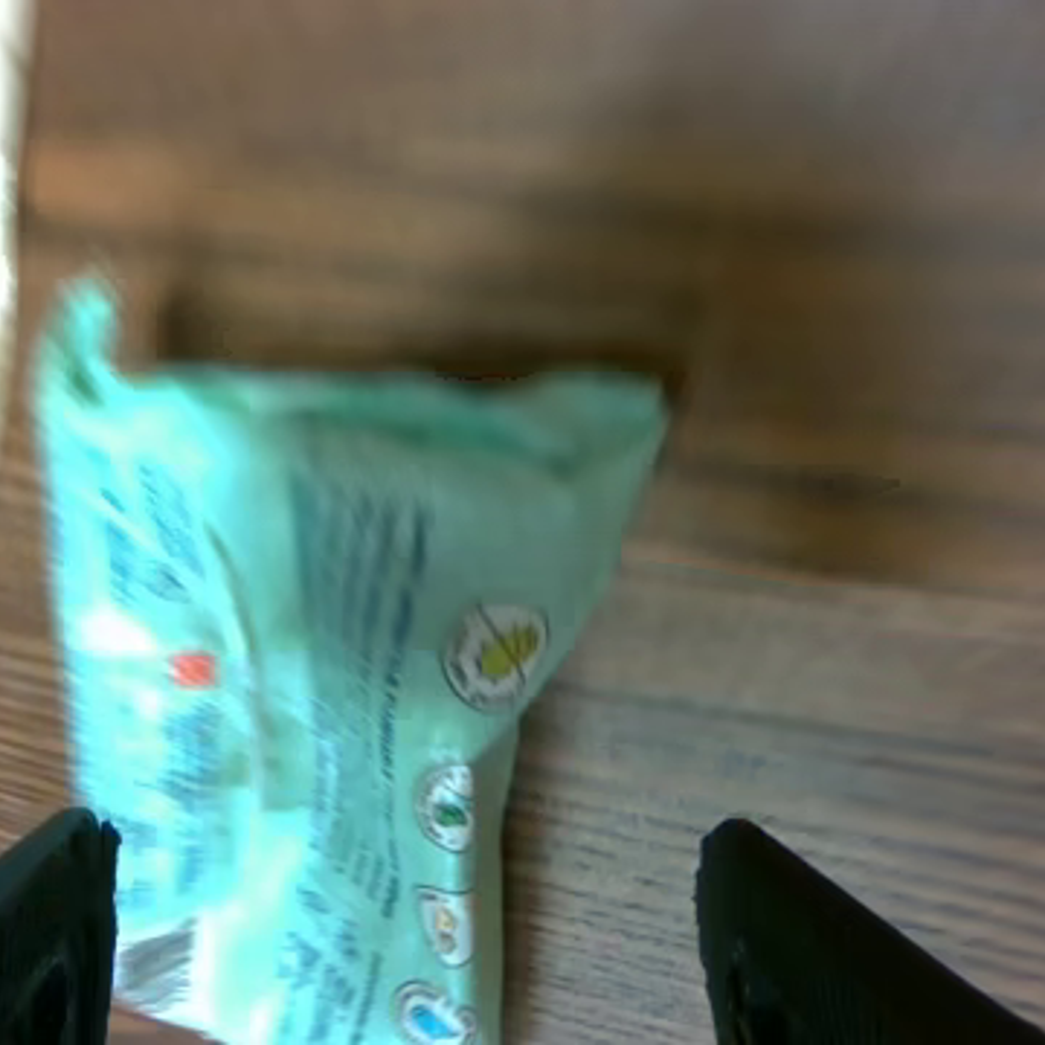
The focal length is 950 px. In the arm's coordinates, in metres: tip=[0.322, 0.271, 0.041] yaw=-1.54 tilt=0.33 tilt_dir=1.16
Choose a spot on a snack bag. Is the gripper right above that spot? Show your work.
Snack bag: pixel (341, 535)
Going straight down, the gripper lands at: (462, 791)
Gap right in the image ≈ -0.013 m
Gap up in the image ≈ 0.028 m
Image right, in the arm's axes = (cos(yaw), sin(yaw)) = (cos(-1.54), sin(-1.54)) = (0.031, -1.000)
Image up, in the arm's axes = (-sin(yaw), cos(yaw)) = (1.000, 0.031)
Move = gap right * image right + gap up * image up = -0.013 * (0.031, -1.000) + 0.028 * (1.000, 0.031) = (0.028, 0.014) m
Target = tip + move = (0.322, 0.271) + (0.028, 0.014) = (0.350, 0.285) m
Length of the move = sqrt(0.028^2 + 0.014^2) = 0.031 m
Lined up (within 0.02 m)? 0.031 >= 0.02, so no
